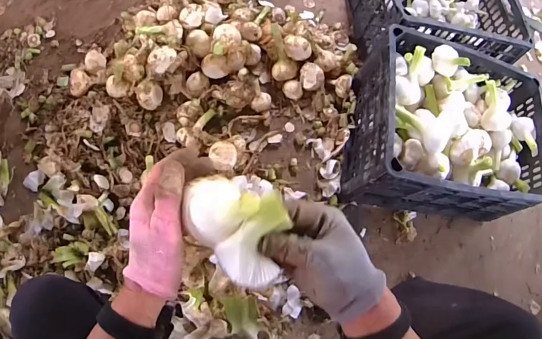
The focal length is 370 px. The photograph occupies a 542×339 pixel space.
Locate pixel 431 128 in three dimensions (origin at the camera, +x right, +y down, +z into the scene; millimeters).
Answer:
(278, -58, 587)

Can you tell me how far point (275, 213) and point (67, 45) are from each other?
78.8 cm

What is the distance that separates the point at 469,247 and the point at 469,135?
1.148ft

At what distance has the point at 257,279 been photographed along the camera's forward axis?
30.0 centimetres

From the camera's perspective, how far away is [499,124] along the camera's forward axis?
66.3 cm

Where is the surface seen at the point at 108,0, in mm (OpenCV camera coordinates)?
(-434, -444, 838)

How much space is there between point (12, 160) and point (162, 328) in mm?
639

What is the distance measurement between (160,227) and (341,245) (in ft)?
0.49

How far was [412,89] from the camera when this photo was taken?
2.074ft

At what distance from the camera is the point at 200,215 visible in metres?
0.30

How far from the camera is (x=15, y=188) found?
2.262 feet

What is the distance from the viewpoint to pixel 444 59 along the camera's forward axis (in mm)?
637

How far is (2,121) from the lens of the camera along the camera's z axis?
0.71 m

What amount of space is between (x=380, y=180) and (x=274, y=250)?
359 millimetres

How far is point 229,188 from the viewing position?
0.32 meters

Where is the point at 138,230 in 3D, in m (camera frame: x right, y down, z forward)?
(-0.112, 0.056, 0.302)

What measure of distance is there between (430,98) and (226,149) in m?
0.42

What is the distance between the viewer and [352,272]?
296 mm
